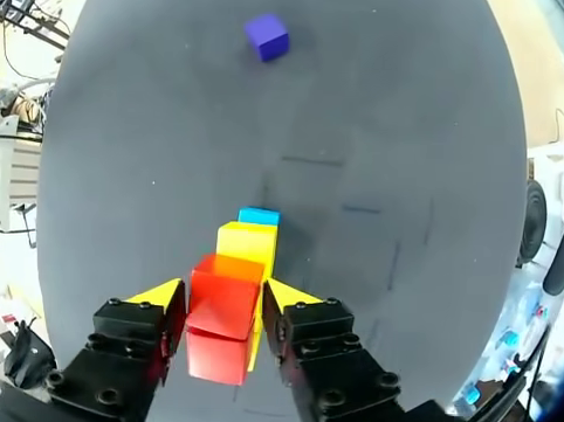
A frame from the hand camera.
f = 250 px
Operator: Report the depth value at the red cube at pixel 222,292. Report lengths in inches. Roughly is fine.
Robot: Depth: 4 inches.
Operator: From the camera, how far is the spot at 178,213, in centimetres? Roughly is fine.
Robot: 22 centimetres from the camera.
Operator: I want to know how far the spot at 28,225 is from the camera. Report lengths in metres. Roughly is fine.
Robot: That's 0.68 metres.
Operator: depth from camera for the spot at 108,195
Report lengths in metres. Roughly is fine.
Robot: The depth is 0.22 metres.
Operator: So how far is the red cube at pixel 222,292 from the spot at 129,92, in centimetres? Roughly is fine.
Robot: Best guess: 24 centimetres.
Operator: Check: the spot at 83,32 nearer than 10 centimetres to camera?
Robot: No
